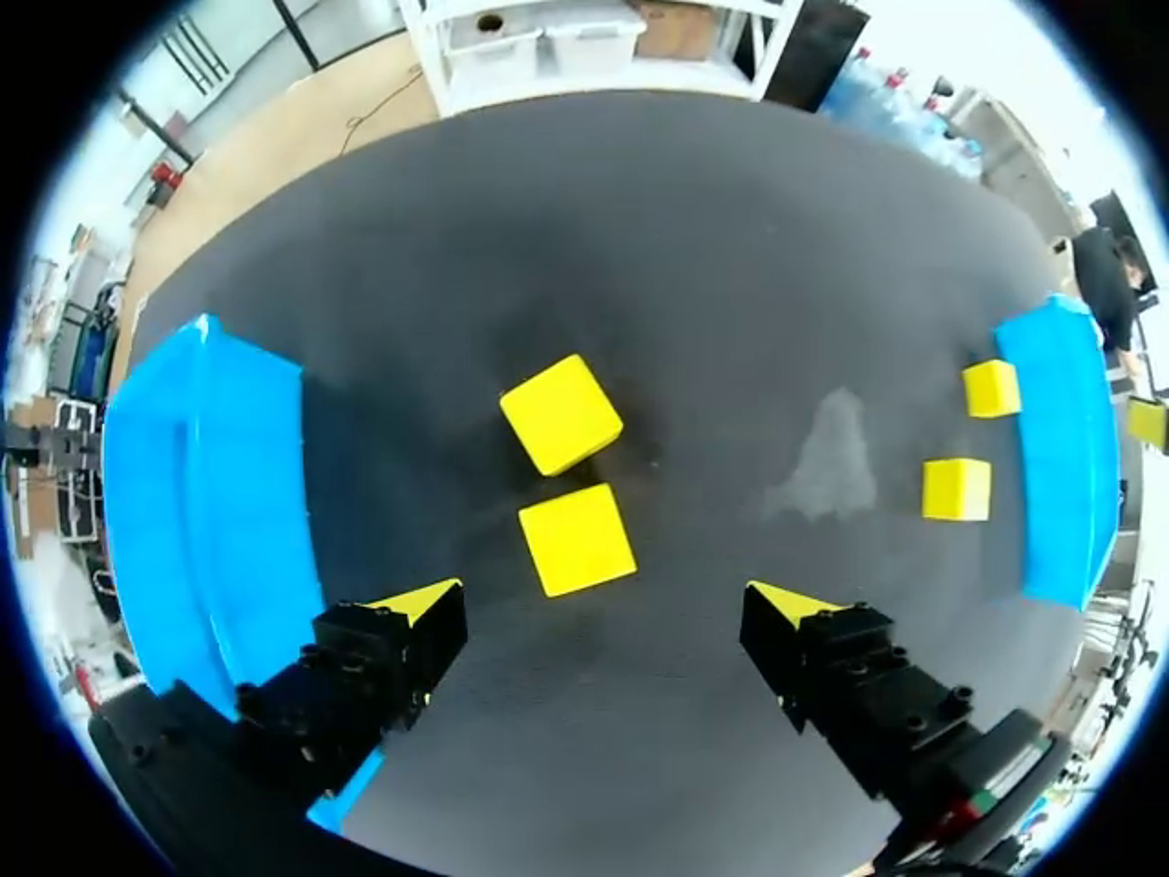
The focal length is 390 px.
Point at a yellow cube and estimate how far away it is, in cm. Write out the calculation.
Pixel: (561, 415)
Edges: (537, 374), (586, 456)
Apparent span = sqrt((586 - 537)^2 + (456 - 374)^2) = 96 px
True span: about 3.0 cm
Distance from the camera = focal length * true span / apparent span = 390 * 3.0 / 96 = 12.2 cm
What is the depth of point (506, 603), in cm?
14.3
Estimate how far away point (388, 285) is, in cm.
15.4
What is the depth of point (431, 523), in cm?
14.5
